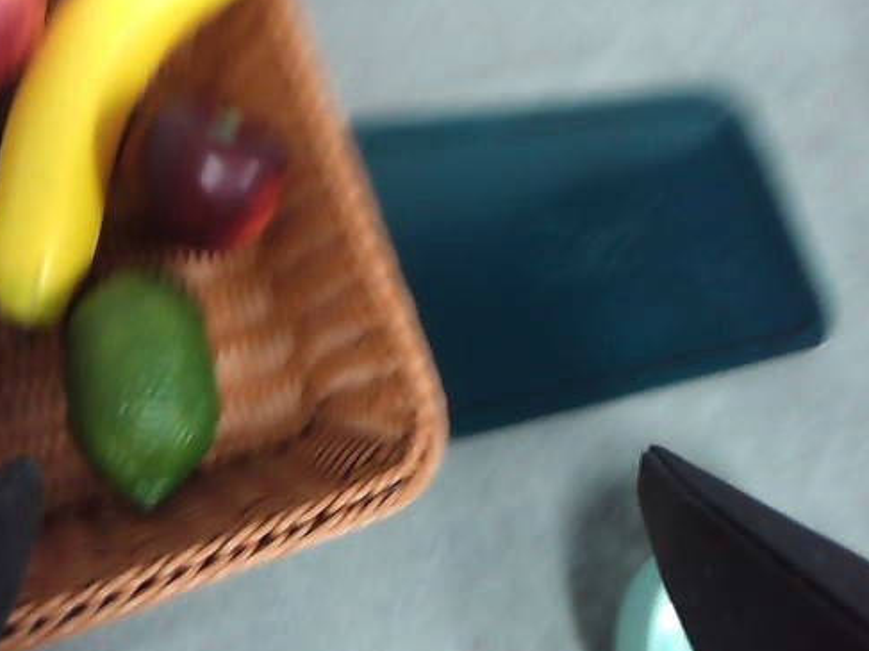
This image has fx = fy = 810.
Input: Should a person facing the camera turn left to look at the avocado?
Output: no
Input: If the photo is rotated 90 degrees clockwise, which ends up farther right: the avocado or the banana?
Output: the banana
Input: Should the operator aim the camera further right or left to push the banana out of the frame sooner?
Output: right
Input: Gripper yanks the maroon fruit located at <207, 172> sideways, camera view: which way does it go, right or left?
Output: right
